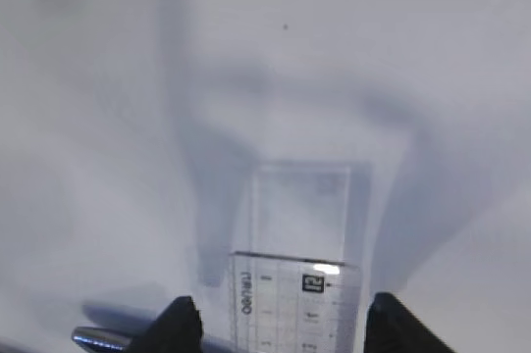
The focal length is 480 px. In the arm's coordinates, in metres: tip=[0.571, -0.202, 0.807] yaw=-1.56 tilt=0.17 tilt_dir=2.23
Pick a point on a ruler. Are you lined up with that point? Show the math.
Ruler: pixel (291, 326)
Going straight down, the gripper lands at: (278, 308)
Offset right in the picture ≈ 0.004 m
Offset up in the picture ≈ 0.001 m
Picture right, in the arm's axes = (cos(yaw), sin(yaw)) = (cos(-1.56), sin(-1.56)) = (0.011, -1.000)
Picture up, in the arm's axes = (-sin(yaw), cos(yaw)) = (1.000, 0.011)
Move = offset right × picture right + offset up × picture up = 0.004 × (0.011, -1.000) + 0.001 × (1.000, 0.011) = (0.001, -0.004) m
New position = tip + move = (0.571, -0.202) + (0.001, -0.004) = (0.572, -0.206) m
Distance to move = √(0.001² + (-0.004)²) = 0.004 m
Lined up (within 0.02 m)? 0.004 < 0.02, so yes
